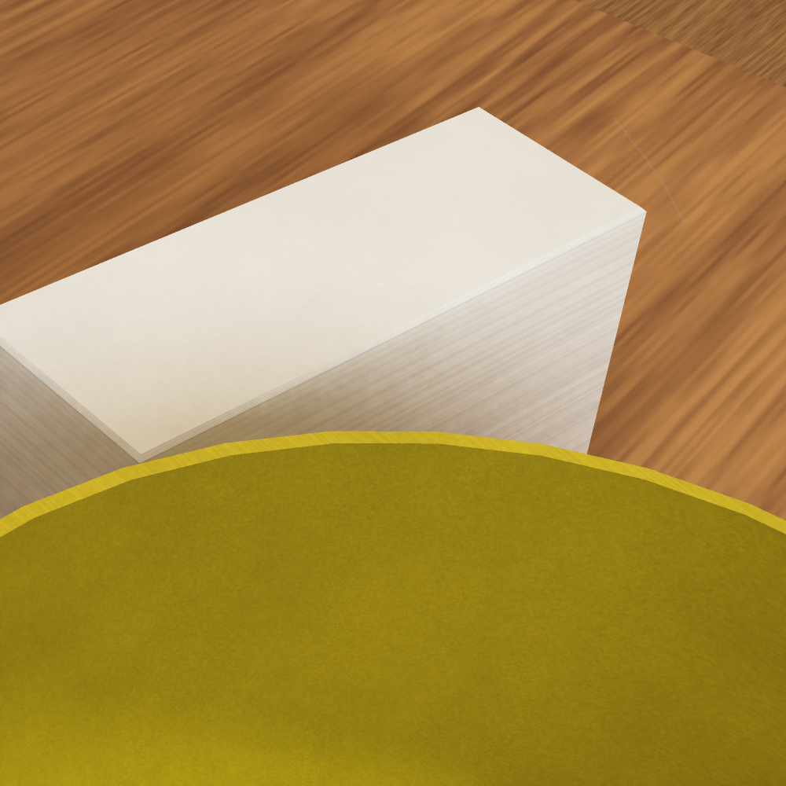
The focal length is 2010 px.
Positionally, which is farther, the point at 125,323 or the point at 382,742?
the point at 125,323

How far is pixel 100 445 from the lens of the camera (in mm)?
376

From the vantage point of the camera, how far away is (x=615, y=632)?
1.126 feet

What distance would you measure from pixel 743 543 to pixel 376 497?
0.06 meters

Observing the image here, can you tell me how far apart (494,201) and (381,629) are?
0.13m

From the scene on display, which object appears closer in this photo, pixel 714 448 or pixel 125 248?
pixel 714 448

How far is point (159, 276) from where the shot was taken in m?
0.41

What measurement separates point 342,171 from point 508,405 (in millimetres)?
65

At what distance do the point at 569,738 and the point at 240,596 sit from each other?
6.8cm

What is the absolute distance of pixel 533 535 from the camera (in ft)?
1.10

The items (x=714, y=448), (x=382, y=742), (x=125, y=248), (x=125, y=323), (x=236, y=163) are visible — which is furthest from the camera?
(x=236, y=163)

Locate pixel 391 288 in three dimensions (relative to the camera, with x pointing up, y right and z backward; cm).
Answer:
(2.2, 0.0, -41.9)

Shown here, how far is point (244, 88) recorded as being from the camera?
62.8cm

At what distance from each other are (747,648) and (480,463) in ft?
0.18

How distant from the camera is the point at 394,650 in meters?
0.35

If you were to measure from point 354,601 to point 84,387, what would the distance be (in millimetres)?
74

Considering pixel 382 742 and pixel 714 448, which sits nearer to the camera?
pixel 382 742

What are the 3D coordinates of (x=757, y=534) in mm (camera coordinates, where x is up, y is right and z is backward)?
(-22, 58, -321)

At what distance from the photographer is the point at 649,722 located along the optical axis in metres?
0.35

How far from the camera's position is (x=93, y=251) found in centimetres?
55.0

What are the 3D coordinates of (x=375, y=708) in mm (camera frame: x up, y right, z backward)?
(-56, -3, -360)

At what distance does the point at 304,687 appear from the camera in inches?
13.95

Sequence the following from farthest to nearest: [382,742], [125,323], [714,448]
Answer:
[714,448]
[125,323]
[382,742]
